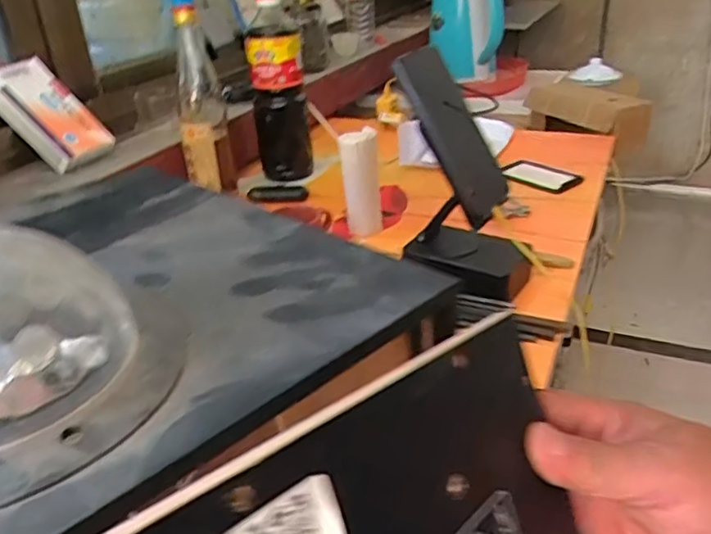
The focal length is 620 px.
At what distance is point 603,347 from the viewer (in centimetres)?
132.3

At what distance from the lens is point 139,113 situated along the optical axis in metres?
0.842

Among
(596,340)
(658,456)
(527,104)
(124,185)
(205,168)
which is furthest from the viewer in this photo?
(596,340)

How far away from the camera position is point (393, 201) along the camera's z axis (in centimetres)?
87.3

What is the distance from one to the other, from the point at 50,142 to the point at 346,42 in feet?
2.787

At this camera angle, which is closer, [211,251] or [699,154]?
[211,251]

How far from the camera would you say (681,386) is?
1.249 metres

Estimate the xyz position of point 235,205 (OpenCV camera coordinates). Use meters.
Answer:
(-0.071, -0.036, 0.367)

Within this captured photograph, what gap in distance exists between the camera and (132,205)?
382 millimetres

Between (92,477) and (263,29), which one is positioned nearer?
(92,477)

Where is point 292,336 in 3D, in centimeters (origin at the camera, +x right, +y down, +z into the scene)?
(-2.5, 2.8, 24.6)

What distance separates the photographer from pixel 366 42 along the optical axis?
1433mm

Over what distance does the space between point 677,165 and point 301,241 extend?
2.303 metres

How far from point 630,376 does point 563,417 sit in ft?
3.649

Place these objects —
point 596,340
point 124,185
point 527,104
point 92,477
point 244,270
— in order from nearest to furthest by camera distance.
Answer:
point 92,477 → point 244,270 → point 124,185 → point 527,104 → point 596,340

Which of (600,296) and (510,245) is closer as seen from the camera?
(510,245)

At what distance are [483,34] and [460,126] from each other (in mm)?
978

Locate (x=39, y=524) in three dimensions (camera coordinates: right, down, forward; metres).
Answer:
(-0.088, 0.072, 0.172)

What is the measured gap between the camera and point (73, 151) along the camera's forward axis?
724 millimetres

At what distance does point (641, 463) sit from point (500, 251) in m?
0.395

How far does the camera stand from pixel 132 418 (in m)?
0.207

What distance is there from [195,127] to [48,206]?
408 mm

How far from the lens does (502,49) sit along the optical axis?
57.08 inches
